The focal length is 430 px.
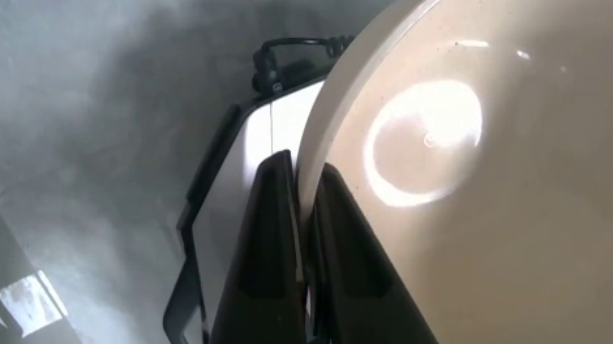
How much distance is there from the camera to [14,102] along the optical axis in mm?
572

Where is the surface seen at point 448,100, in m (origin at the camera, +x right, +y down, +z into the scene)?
(0.056, -0.029, 0.181)

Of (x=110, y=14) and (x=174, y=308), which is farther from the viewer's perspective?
(x=110, y=14)

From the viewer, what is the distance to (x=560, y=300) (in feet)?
0.591

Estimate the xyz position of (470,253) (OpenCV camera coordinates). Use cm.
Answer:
(7.0, 3.6, 19.2)

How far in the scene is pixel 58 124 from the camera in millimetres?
598

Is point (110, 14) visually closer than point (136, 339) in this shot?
Yes

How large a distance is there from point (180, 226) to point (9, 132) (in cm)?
32.0

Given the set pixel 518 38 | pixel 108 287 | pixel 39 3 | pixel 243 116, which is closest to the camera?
pixel 518 38

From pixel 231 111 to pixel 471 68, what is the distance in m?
0.326

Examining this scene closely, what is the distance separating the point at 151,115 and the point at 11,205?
0.252 m

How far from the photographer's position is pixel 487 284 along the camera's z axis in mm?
187

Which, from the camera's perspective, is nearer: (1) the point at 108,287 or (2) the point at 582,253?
(2) the point at 582,253

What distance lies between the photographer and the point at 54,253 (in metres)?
0.638

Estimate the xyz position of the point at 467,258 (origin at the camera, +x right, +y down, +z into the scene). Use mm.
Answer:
(69, 38, 191)

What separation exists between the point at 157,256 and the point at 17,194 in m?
0.233

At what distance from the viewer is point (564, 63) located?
0.174 m

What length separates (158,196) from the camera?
676 millimetres

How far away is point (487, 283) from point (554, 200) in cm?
4.6

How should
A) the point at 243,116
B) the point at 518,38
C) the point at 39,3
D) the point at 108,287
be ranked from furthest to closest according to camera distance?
the point at 108,287
the point at 39,3
the point at 243,116
the point at 518,38

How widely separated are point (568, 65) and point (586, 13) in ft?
0.073

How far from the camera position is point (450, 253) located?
192mm

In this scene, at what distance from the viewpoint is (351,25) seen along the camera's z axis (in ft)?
2.350
